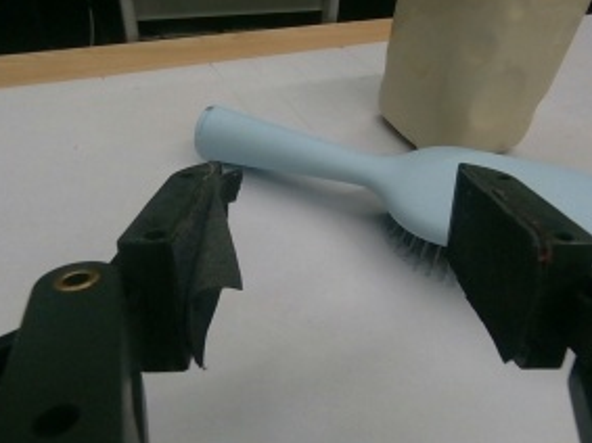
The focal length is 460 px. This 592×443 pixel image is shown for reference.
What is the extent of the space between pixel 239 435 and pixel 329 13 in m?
1.901

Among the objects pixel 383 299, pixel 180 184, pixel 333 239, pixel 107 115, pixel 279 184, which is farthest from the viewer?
pixel 107 115

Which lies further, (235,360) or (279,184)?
(279,184)

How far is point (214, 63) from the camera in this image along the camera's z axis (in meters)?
0.358

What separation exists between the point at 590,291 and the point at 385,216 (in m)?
0.166

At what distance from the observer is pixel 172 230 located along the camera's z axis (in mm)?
81

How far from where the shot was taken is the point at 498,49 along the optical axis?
22.3 cm

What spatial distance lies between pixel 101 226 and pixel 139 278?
0.157 metres

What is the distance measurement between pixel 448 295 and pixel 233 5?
168.5cm

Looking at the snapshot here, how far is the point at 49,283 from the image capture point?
2.95 inches

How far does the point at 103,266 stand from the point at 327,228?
0.161 m

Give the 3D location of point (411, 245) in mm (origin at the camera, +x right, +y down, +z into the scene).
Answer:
(58, 12, 226)

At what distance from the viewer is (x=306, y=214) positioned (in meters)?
0.239

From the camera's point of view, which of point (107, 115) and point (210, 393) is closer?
point (210, 393)

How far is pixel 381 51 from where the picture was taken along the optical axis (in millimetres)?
404

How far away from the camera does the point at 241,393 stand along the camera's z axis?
165 millimetres

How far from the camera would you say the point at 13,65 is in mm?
372

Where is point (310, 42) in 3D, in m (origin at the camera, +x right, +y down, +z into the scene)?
(0.015, -0.178, 0.454)

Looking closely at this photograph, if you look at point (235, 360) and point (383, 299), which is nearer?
point (235, 360)

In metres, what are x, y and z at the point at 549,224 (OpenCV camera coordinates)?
(0.046, 0.001, 0.081)

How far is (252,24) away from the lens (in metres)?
1.829

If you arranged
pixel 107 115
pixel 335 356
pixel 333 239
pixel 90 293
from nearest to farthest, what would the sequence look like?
pixel 90 293 → pixel 335 356 → pixel 333 239 → pixel 107 115
